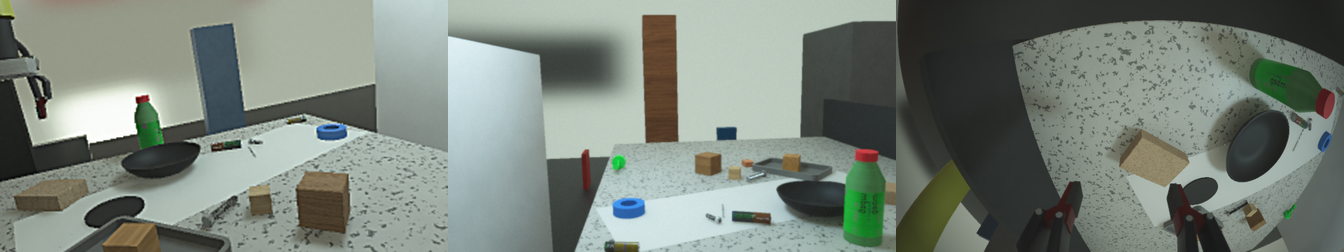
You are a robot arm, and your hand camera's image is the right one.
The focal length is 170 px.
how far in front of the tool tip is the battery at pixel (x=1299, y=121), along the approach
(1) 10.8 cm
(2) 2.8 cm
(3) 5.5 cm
1
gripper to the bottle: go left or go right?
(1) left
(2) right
2
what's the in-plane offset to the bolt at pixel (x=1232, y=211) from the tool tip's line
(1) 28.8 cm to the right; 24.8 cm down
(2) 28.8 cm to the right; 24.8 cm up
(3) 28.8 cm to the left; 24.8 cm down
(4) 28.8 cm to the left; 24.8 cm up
1
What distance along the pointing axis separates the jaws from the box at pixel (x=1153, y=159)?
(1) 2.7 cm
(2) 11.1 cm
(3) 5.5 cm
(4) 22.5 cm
2
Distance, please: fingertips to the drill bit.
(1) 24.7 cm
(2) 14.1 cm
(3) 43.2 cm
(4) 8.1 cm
3
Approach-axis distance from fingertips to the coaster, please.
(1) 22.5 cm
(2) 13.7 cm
2
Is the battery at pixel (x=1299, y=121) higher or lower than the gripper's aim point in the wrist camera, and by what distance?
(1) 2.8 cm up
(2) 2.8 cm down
1
